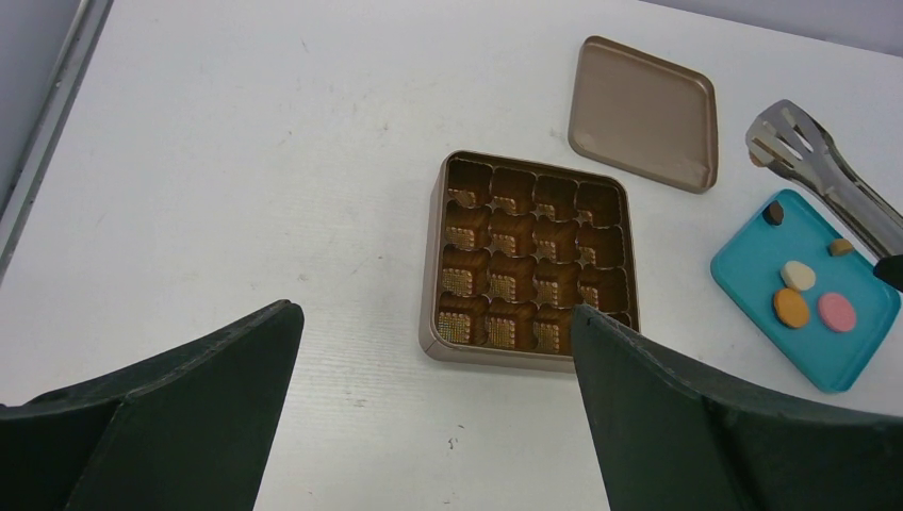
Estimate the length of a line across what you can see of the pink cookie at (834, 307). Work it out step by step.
Physical size ≈ 4.5 cm
Edges: (827, 293), (846, 332)
Size in the image = sqrt((846 - 827)^2 + (332 - 293)^2) = 43 px
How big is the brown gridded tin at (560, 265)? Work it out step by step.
Physical size ≈ 18.9 cm
Edges: (428, 253), (633, 273)
Size in the image = sqrt((633 - 428)^2 + (273 - 253)^2) = 206 px
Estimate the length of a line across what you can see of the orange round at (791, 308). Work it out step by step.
Physical size ≈ 4.2 cm
Edges: (785, 289), (797, 327)
Size in the image = sqrt((797 - 785)^2 + (327 - 289)^2) = 40 px
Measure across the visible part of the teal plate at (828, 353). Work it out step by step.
Physical size ≈ 19.3 cm
Edges: (744, 225), (872, 353)
Size in the image = sqrt((872 - 744)^2 + (353 - 225)^2) = 181 px
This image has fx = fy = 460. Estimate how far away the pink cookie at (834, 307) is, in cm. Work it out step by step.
Depth = focal length * physical size / size in the image = 460 * 4.5 / 43 = 48.1 cm
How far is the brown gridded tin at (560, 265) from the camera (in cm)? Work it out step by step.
Depth = focal length * physical size / size in the image = 460 * 18.9 / 206 = 42.2 cm
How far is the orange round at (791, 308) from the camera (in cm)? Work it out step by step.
Depth = focal length * physical size / size in the image = 460 * 4.2 / 40 = 48.3 cm
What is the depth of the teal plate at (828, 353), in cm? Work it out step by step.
Depth = focal length * physical size / size in the image = 460 * 19.3 / 181 = 49.0 cm
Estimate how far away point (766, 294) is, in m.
0.503
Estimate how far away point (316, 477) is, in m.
0.355
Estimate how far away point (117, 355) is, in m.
0.357
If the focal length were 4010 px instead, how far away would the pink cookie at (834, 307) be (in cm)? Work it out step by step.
Depth = focal length * physical size / size in the image = 4010 * 4.5 / 43 = 419.7 cm
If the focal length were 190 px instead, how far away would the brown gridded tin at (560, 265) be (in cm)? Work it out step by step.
Depth = focal length * physical size / size in the image = 190 * 18.9 / 206 = 17.4 cm
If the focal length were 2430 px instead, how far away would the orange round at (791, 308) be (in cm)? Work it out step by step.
Depth = focal length * physical size / size in the image = 2430 * 4.2 / 40 = 255.2 cm
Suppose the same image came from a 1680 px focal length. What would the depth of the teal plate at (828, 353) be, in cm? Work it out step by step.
Depth = focal length * physical size / size in the image = 1680 * 19.3 / 181 = 179.1 cm
